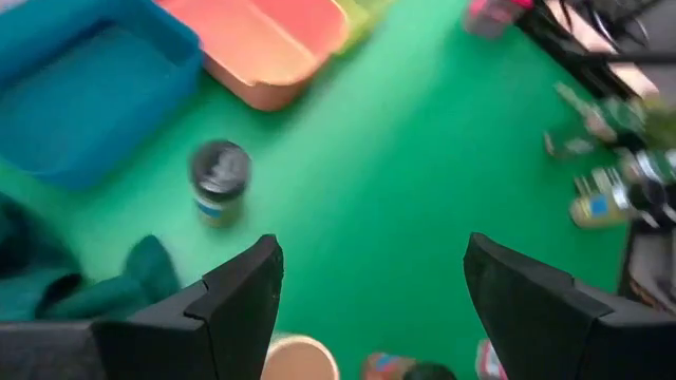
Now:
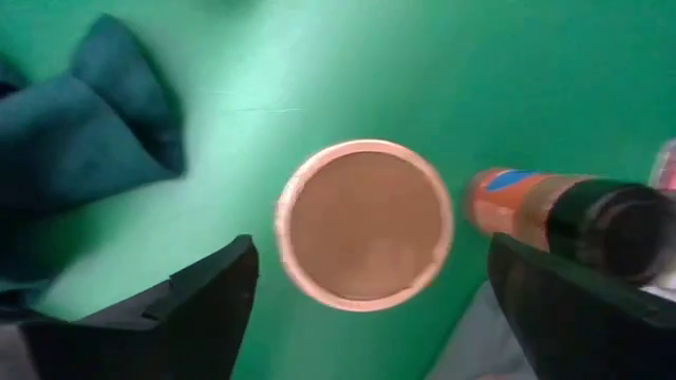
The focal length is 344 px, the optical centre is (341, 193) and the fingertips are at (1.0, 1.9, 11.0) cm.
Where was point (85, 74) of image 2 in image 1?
[135, 274]
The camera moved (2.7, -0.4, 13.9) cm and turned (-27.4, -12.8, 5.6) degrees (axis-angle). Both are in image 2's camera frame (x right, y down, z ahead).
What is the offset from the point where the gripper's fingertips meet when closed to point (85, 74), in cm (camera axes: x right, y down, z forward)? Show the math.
Match in image 1: (135, 274)
Lens distortion: small
Without the rotation = (135, 274) rotated by (27.4, 12.8, -5.6) degrees = (230, 121)
Shift in x = 230 - 85 = 145 px
Pixels from centre = 230 - 341 = -111 px
Depth = (focal length × move right - pixels from centre × move ahead) / shift = (344 × 2.7 - (-111) × 13.9) / 145 = (928.8 - (-1542.9)) / 145 = 2471.7 / 145 = 17.0 cm
Right of the camera ≈ -12.9 cm
Down from the camera ≈ -6.0 cm
From the fingertips = (right, down, depth) - fingertips = (-12.9, -6.0, 17.0) - (1.0, 1.9, 11.0) = (-13.9, -7.9, 6.0) cm
Would the fingertips close on that exact spot? no
